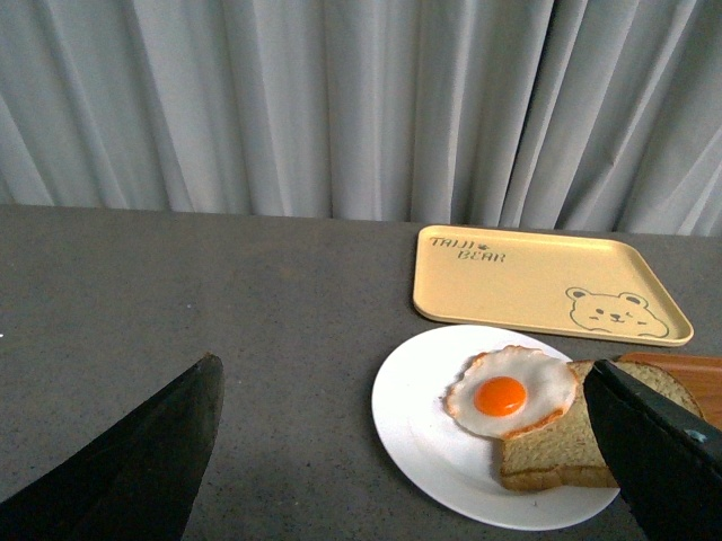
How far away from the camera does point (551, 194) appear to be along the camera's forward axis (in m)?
0.670

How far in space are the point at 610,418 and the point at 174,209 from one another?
29.96 inches

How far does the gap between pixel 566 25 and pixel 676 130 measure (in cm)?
22.3

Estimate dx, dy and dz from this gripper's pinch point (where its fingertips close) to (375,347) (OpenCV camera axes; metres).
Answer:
(0.006, 0.053, 0.369)

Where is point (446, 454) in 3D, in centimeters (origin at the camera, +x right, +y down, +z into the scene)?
(6.8, 14.2, 35.7)

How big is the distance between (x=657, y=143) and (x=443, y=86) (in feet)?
1.051

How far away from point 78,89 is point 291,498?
0.631 meters

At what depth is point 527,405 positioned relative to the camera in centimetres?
34.0

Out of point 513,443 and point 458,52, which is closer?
point 513,443

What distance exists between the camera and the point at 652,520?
0.261 feet

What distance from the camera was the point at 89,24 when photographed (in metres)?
0.600

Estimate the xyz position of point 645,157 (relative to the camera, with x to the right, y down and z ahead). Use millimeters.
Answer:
(419, -176, 655)

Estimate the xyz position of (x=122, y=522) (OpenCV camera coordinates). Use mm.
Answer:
(-35, 36, 66)

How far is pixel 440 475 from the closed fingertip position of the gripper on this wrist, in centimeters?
25.8

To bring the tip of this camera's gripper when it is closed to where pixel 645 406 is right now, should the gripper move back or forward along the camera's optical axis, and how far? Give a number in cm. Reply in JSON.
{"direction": "back", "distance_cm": 2.1}

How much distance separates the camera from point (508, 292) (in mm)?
557

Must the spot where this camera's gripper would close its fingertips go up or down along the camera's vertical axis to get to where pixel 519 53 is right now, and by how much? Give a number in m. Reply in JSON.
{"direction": "up", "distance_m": 0.301}

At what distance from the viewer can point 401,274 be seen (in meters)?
0.595

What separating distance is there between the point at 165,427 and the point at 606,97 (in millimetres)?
685

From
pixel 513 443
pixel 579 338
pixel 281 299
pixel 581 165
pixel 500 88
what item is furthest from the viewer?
pixel 581 165

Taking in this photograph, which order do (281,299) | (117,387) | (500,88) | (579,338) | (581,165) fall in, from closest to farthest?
(117,387), (579,338), (281,299), (500,88), (581,165)

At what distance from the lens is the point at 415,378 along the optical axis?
0.411 m

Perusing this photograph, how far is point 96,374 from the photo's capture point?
43.6 cm

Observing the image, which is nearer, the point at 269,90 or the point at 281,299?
the point at 281,299

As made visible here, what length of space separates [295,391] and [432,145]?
0.410 meters

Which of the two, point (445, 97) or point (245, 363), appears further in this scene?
point (445, 97)

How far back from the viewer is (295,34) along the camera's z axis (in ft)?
1.972
